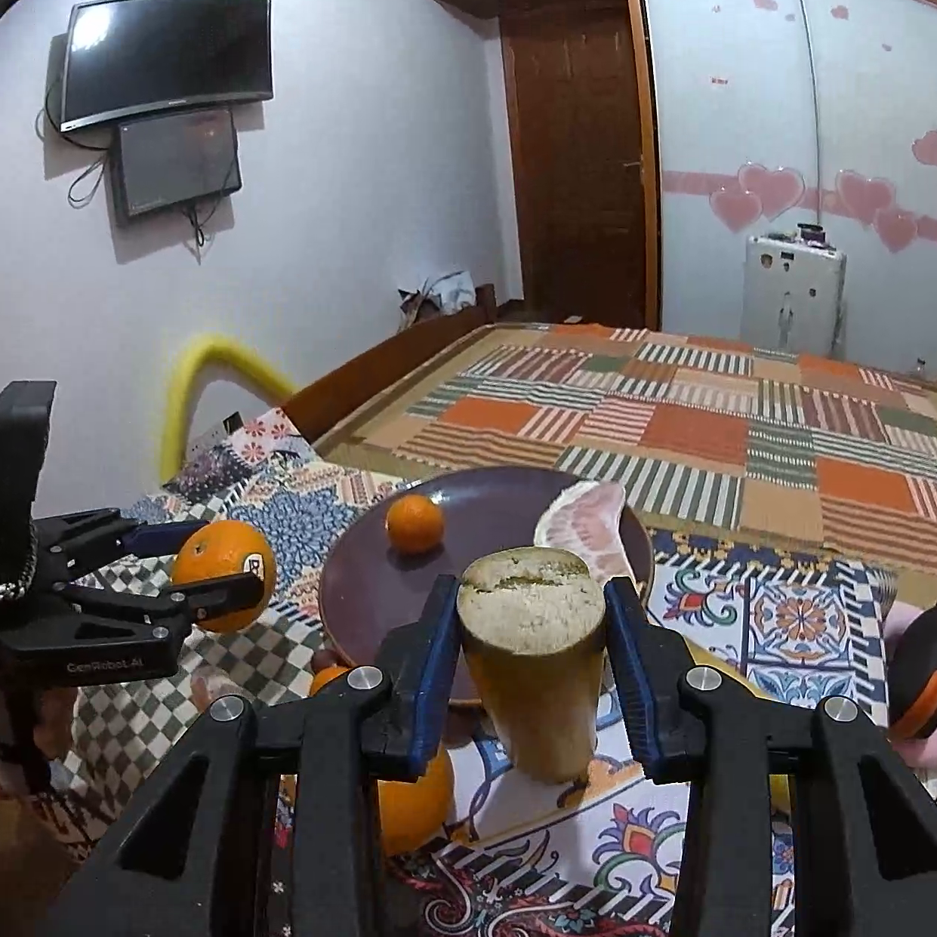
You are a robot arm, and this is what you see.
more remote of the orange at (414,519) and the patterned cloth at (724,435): The patterned cloth
